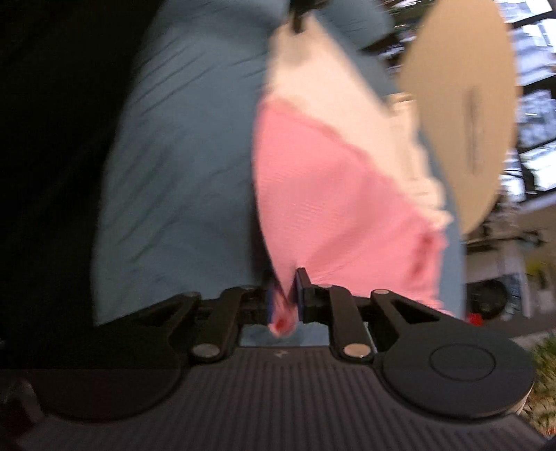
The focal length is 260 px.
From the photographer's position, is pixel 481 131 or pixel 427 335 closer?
pixel 427 335

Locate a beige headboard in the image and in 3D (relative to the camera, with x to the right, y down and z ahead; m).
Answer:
[465,93], at (0.715, -0.537, 0.726)

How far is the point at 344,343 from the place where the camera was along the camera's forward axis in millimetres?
62

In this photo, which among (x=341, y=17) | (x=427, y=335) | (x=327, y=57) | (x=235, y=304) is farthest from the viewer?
(x=341, y=17)

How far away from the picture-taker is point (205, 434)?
0.110 ft

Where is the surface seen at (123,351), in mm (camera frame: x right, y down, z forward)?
(-41, 31, 51)

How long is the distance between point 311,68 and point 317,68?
16 mm

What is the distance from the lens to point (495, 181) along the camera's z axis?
0.846 meters

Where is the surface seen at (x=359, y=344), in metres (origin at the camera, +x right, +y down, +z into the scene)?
(0.020, 0.030, 0.062)

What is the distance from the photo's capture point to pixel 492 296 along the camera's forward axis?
196.3cm

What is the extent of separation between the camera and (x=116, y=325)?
0.061 m

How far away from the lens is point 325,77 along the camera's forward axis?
0.297m

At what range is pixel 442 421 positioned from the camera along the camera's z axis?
33 millimetres

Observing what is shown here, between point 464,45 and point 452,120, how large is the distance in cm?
33.1

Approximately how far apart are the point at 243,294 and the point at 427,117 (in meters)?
1.090

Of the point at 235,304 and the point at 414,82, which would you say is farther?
the point at 414,82

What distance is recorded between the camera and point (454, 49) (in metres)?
0.644

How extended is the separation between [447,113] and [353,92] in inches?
30.41
